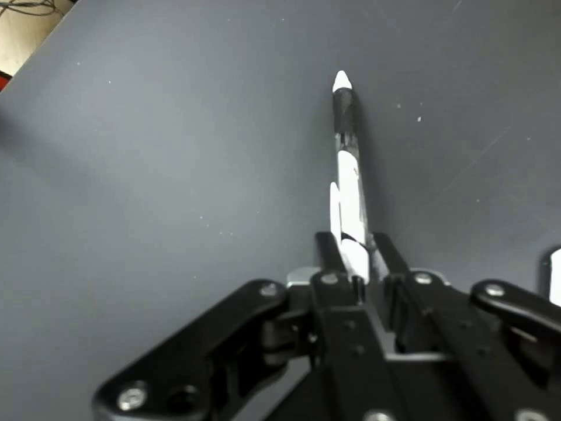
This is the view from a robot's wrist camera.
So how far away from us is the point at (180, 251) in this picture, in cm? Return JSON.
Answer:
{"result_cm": 24.2}
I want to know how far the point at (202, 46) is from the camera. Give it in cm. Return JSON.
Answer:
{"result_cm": 25.6}
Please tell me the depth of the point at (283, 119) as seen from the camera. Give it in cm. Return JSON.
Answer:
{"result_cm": 24.3}
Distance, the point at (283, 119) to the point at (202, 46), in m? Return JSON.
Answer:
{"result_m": 0.068}
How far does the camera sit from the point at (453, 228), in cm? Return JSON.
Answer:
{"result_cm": 22.2}
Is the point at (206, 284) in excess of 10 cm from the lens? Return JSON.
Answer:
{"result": true}
